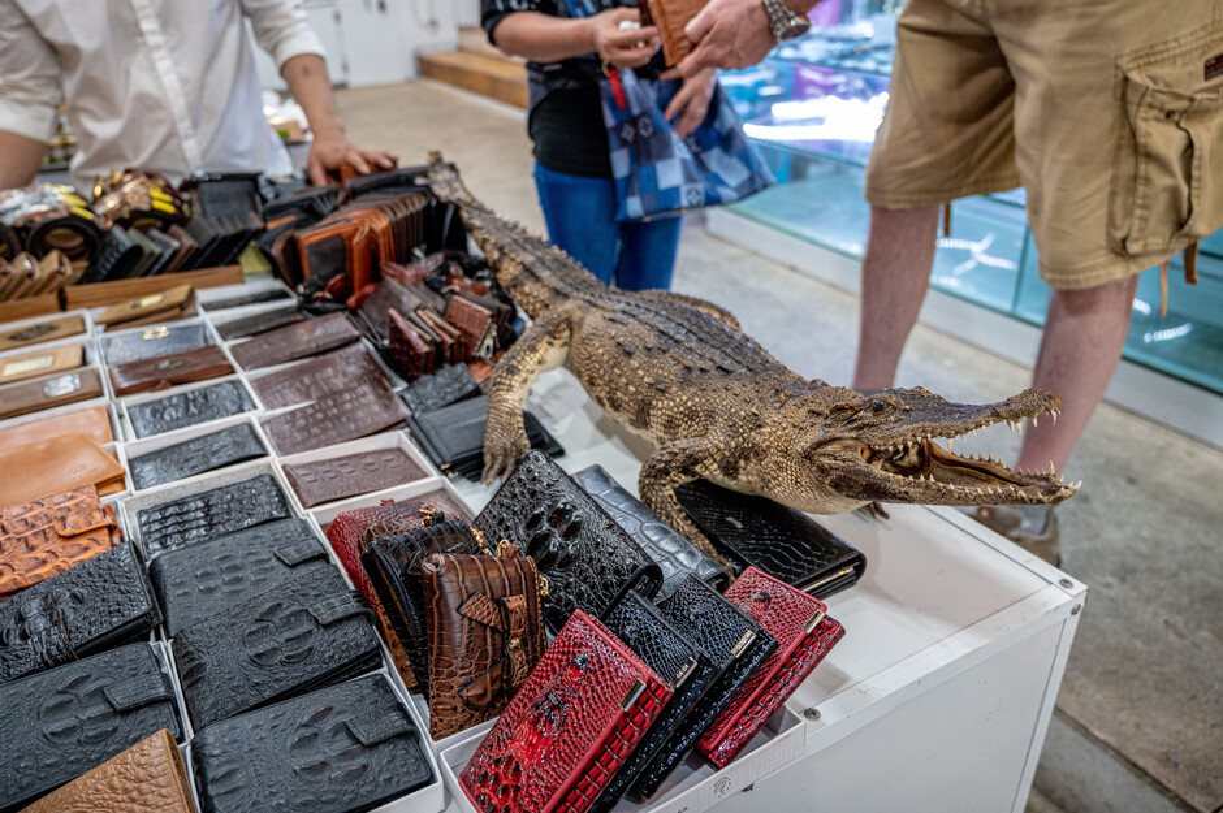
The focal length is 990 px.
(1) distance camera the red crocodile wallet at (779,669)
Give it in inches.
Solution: 32.9 inches
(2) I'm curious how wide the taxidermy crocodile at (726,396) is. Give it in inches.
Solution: 9.2 inches
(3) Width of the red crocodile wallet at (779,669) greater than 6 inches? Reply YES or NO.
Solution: NO
